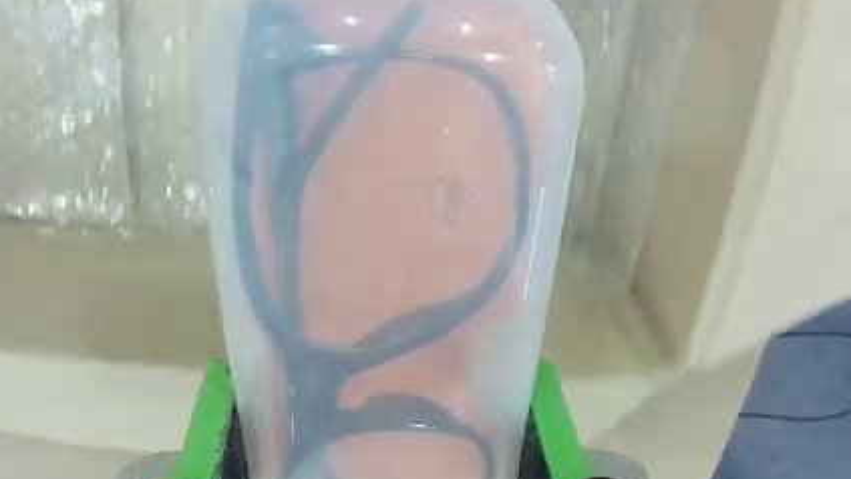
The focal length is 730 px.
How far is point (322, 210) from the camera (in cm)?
11.2
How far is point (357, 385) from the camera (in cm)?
12.5
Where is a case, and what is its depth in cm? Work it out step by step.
Position in the image: (389, 304)
Edges: (217, 285), (544, 326)
Apparent size = √((544 − 217)² + (326 − 285)²) = 330 px
Actual size ≈ 5.8 cm
Distance = focal length × actual size ÷ apparent size = 730 × 5.8 ÷ 330 = 12.8 cm
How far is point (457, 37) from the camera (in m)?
0.104
